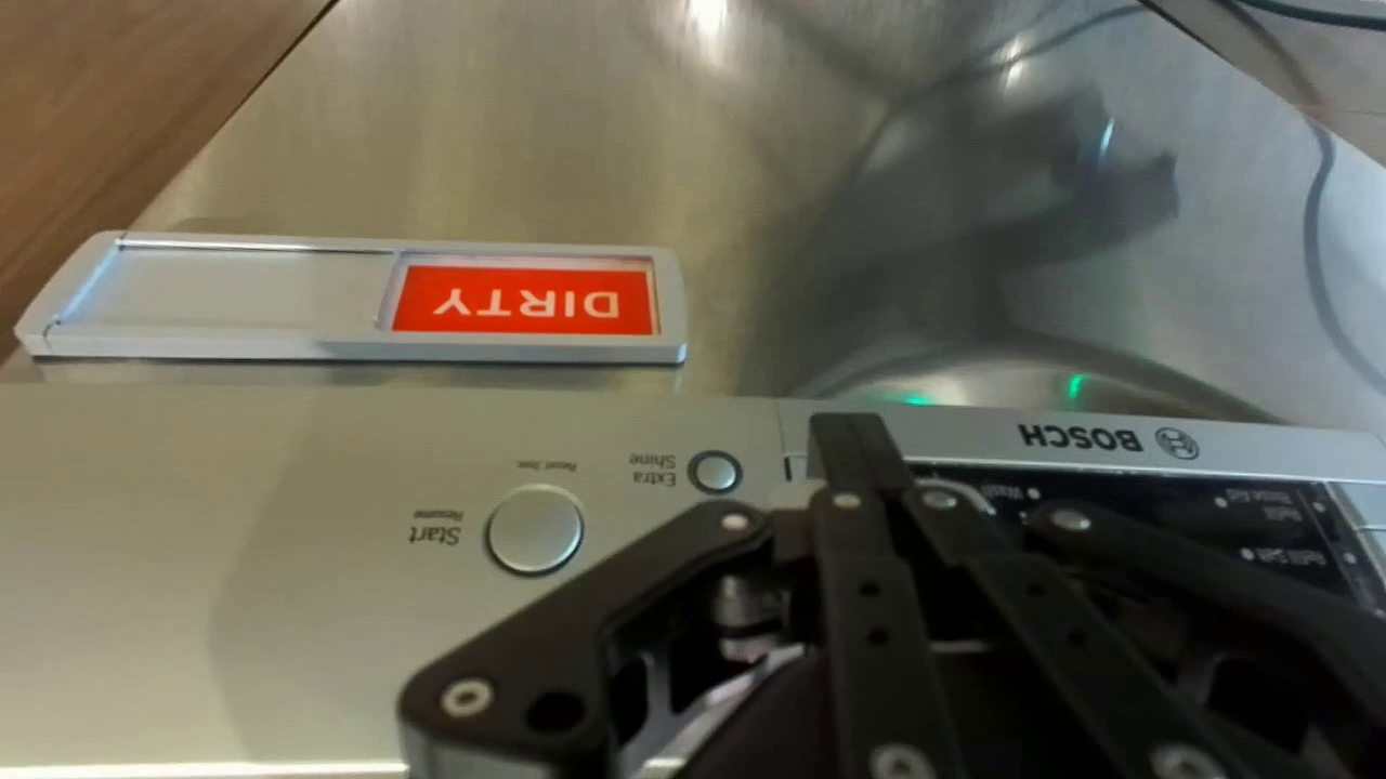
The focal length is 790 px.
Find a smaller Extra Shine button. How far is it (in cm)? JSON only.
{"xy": [715, 472], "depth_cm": 19.4}
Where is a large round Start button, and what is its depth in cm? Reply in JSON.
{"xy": [536, 530], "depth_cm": 17.9}
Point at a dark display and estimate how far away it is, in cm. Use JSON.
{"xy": [1191, 513], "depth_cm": 20.5}
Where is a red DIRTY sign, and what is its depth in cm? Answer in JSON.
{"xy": [525, 300], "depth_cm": 24.3}
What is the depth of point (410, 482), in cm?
18.6
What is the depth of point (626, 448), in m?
0.197
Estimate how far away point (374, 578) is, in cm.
16.9
